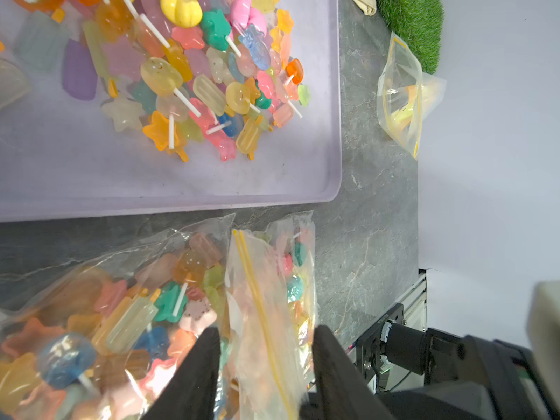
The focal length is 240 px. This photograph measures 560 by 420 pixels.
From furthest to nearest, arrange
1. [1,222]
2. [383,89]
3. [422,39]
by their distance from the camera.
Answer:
[422,39]
[383,89]
[1,222]

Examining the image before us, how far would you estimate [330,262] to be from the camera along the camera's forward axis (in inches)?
12.23

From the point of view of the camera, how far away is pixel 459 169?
0.589 meters

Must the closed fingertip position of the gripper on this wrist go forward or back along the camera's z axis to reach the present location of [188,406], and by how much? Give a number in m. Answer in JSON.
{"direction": "back", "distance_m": 0.037}

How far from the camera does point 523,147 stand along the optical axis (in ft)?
1.748

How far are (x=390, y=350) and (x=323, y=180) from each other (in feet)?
1.019

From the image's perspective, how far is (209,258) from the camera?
16.8 centimetres

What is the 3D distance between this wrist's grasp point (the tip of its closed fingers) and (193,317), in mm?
72

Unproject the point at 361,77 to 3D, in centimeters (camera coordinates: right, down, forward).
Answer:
(12.6, -19.4, 37.8)

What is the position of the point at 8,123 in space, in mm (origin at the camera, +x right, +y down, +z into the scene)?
(-126, -37, 98)

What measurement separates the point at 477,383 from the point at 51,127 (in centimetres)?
22.9

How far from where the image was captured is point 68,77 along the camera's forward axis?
11.4 centimetres

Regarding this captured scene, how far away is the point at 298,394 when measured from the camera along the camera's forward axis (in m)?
0.114

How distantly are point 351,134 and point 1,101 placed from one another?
13.65 inches

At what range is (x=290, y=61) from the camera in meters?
0.246

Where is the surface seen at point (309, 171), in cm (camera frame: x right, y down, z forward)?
(3.3, -4.1, 27.1)

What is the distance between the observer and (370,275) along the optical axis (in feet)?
1.315

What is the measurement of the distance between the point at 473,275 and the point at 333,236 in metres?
0.490

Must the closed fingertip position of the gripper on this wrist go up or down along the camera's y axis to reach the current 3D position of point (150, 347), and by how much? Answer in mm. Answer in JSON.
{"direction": "down", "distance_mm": 24}

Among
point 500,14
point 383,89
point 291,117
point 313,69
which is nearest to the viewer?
point 291,117

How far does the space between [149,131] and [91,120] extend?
1.16 inches

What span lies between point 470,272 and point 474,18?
0.549 meters

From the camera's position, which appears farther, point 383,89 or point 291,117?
point 383,89

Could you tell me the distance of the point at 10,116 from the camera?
0.099 metres

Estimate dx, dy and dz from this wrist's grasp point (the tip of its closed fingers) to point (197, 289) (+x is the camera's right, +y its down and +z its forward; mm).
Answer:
(-49, 2, 62)

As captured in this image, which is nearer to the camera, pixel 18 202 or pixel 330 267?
pixel 18 202

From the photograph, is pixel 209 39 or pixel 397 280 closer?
pixel 209 39
